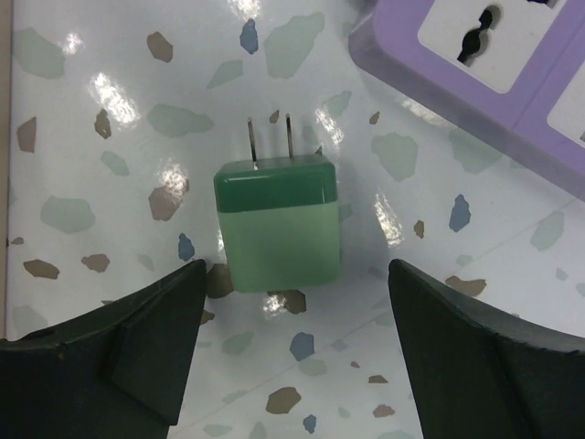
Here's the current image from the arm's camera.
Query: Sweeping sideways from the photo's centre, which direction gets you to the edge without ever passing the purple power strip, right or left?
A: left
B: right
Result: A: left
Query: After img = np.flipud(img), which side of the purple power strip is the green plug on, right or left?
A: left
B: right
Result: A: left
